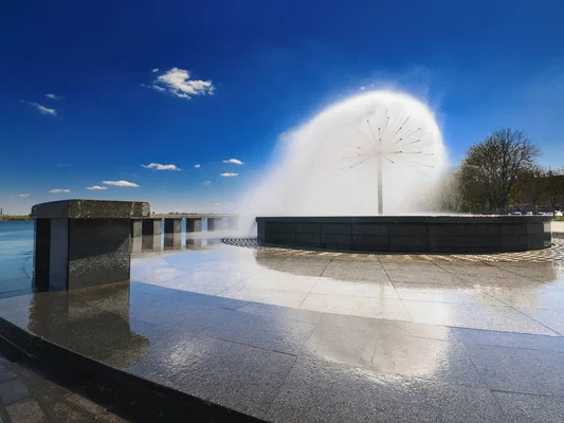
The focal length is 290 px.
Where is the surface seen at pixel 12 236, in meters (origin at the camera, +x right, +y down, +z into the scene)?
(-37.11, 3.47, 38.44)

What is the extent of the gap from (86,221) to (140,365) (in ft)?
10.8

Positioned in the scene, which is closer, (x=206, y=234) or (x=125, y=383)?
(x=125, y=383)

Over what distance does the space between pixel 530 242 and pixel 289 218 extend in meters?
9.37

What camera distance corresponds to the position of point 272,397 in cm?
196

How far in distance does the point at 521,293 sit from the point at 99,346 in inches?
250

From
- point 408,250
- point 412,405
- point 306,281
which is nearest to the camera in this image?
point 412,405

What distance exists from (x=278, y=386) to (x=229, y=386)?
1.18ft

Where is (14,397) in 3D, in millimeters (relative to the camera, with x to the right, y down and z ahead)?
(-2119, 1471, 2210)

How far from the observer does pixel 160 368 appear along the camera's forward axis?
89.6 inches

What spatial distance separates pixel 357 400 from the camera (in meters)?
1.95

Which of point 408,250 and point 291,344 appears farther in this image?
point 408,250

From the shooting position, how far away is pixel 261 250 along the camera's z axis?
1116 cm

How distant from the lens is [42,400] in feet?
7.18

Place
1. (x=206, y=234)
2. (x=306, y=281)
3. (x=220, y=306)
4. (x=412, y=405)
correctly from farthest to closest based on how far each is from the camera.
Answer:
(x=206, y=234), (x=306, y=281), (x=220, y=306), (x=412, y=405)

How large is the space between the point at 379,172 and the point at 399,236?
419 inches

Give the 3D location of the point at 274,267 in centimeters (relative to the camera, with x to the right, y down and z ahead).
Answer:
(-21, 147, 751)

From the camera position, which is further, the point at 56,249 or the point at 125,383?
the point at 56,249

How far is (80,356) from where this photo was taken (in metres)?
2.48

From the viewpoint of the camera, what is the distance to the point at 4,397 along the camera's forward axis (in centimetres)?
221

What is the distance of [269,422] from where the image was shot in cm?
172

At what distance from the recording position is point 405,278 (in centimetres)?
617

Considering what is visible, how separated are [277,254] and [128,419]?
7.97 m
